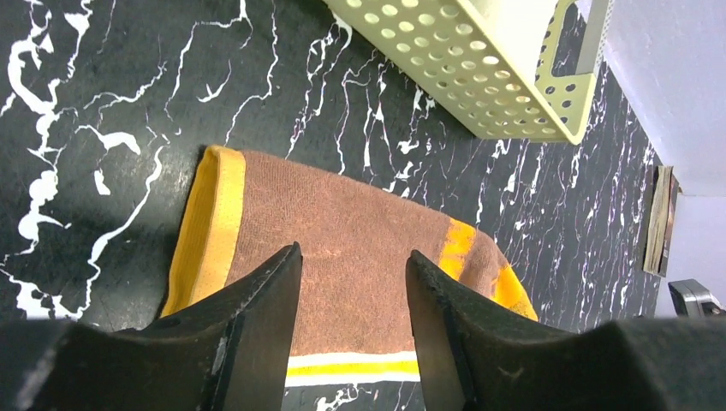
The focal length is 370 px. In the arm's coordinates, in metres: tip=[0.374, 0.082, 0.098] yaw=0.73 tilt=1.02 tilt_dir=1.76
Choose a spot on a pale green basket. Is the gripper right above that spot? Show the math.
Pale green basket: pixel (427, 33)
Going straight down, the gripper lands at: (269, 237)
Offset right in the image ≈ 0.080 m
Offset up in the image ≈ 0.118 m
Image right, in the arm's axes = (cos(yaw), sin(yaw)) = (cos(0.73), sin(0.73)) = (0.745, 0.667)
Image up, in the arm's axes = (-sin(yaw), cos(yaw)) = (-0.667, 0.745)
Move = offset right * image right + offset up * image up = 0.080 * (0.745, 0.667) + 0.118 * (-0.667, 0.745) = (-0.019, 0.141) m
Target = tip + move = (0.374, 0.082) + (-0.019, 0.141) = (0.355, 0.223) m
Length of the move = sqrt((-0.019)^2 + 0.141^2) = 0.142 m
Lined up (within 0.02 m)? 0.142 >= 0.02, so no
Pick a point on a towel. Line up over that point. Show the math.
Towel: pixel (265, 203)
Going straight down, the gripper lands at: (269, 237)
Offset right in the image ≈ -0.002 m
Offset up in the image ≈ 0.019 m
Image right, in the arm's axes = (cos(yaw), sin(yaw)) = (cos(0.73), sin(0.73)) = (0.745, 0.667)
Image up, in the arm's axes = (-sin(yaw), cos(yaw)) = (-0.667, 0.745)
Move = offset right * image right + offset up * image up = -0.002 * (0.745, 0.667) + 0.019 * (-0.667, 0.745) = (-0.014, 0.013) m
Target = tip + move = (0.374, 0.082) + (-0.014, 0.013) = (0.360, 0.095) m
Length of the move = sqrt((-0.014)^2 + 0.013^2) = 0.019 m
Lined up before moving (within 0.02 m)? 0.019 < 0.02, so yes
